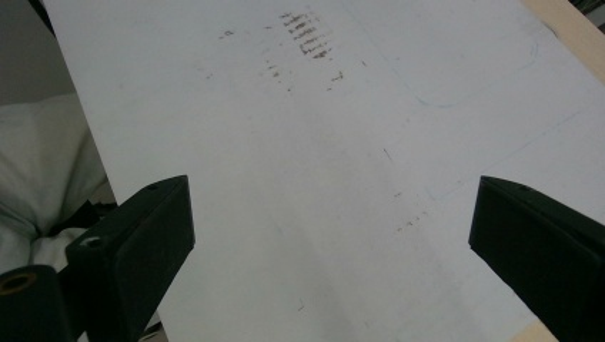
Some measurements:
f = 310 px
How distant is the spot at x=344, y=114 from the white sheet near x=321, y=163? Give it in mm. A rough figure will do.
57 mm
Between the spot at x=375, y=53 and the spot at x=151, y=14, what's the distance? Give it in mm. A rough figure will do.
248 mm
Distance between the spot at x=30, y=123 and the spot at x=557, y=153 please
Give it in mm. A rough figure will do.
628 mm
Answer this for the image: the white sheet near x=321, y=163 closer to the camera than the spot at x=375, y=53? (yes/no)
yes
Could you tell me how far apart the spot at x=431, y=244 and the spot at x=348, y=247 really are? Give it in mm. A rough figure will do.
73 mm
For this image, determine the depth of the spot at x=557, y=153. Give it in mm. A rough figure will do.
306 mm
